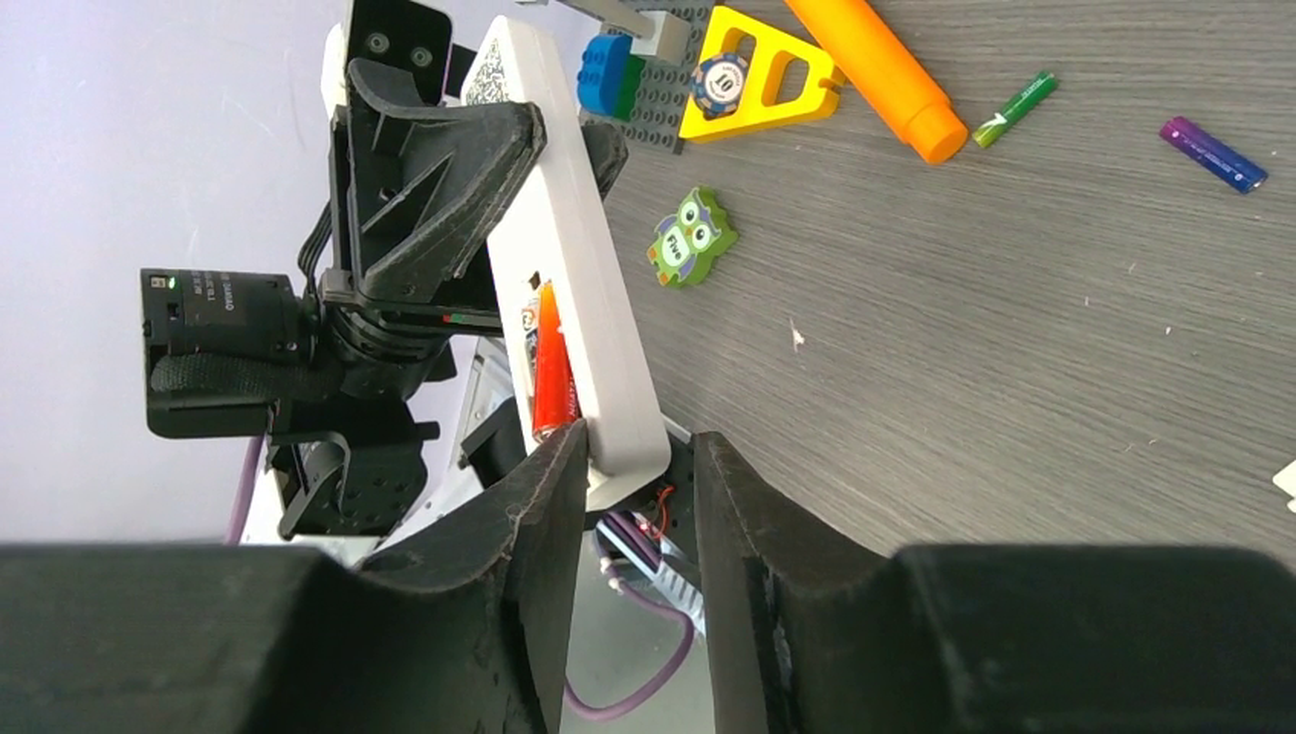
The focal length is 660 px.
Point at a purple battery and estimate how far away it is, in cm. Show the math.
Location: (1212, 155)
Opposite edges: (1166, 124), (1258, 185)
Apparent size = √((1258 − 1166)² + (185 − 124)²) = 110 px
Actual size ≈ 4.4 cm
Distance = focal length × actual size / apparent size = 660 × 4.4 / 110 = 26.4 cm
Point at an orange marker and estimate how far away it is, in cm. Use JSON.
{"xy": [879, 69], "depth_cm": 36.3}
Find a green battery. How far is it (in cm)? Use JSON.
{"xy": [1015, 109], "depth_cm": 33.2}
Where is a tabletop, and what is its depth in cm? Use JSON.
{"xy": [994, 383], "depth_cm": 34.4}
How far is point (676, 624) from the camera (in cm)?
50.6
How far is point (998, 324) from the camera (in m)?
0.34
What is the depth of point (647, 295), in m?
0.55
